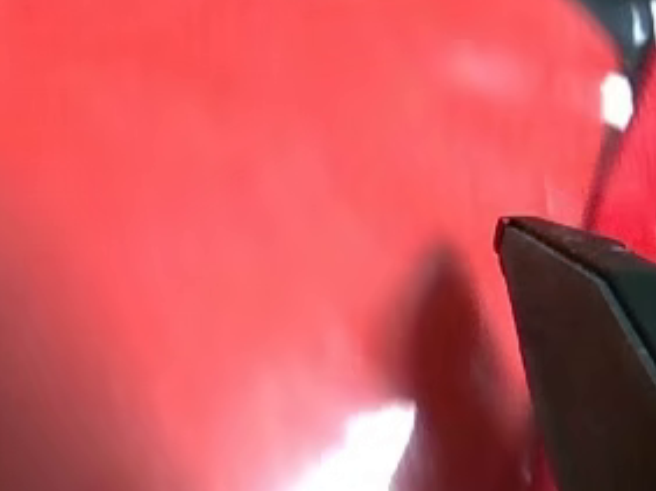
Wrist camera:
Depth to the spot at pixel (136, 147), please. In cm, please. Depth: 12.9 cm.
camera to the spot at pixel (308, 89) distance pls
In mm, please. Estimated at 140 mm.
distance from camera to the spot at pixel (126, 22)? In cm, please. That's 13.5 cm.
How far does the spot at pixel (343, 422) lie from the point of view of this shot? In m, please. Estimated at 0.126 m.
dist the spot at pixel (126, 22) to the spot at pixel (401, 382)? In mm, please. Looks like 66 mm.
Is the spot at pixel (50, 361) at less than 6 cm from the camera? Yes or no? no
